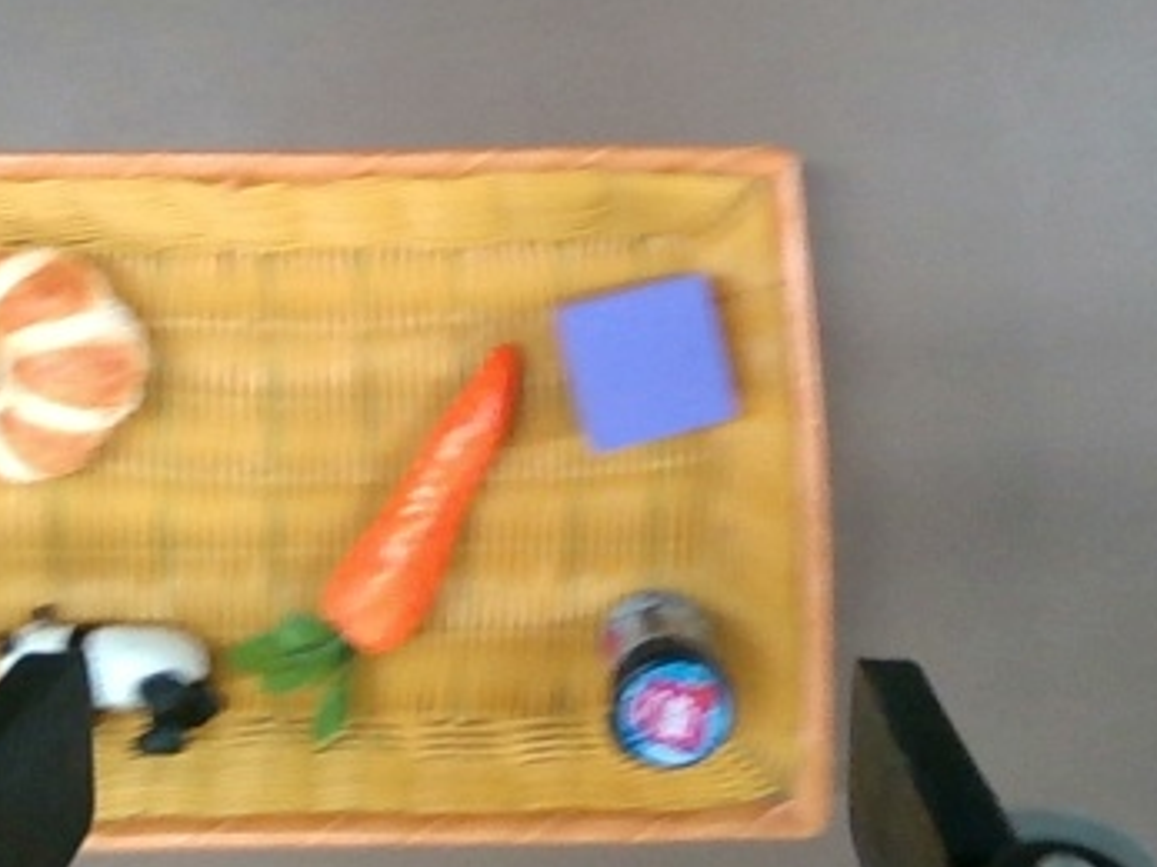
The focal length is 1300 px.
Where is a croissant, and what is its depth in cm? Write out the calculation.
Pixel: (68, 341)
Edges: (34, 481), (63, 256)
Span in pixels = sqrt((63 - 34)^2 + (481 - 256)^2) = 227 px
Physical span: about 9.5 cm
Depth = focal length * physical span / span in pixels = 1300 * 9.5 / 227 = 54.4 cm
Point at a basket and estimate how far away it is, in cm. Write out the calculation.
Pixel: (321, 298)
Edges: (321, 158), (329, 842)
Span in pixels = sqrt((329 - 321)^2 + (842 - 158)^2) = 684 px
Physical span: about 27.6 cm
Depth = focal length * physical span / span in pixels = 1300 * 27.6 / 684 = 52.5 cm
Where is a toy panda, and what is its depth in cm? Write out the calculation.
Pixel: (151, 668)
Edges: (29, 625), (211, 715)
Span in pixels = sqrt((211 - 29)^2 + (715 - 625)^2) = 203 px
Physical span: about 8.9 cm
Depth = focal length * physical span / span in pixels = 1300 * 8.9 / 203 = 57.0 cm
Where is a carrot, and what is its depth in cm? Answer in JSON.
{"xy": [375, 601], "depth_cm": 54.7}
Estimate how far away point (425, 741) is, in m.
0.57
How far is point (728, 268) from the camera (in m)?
0.56
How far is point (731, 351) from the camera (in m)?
0.56
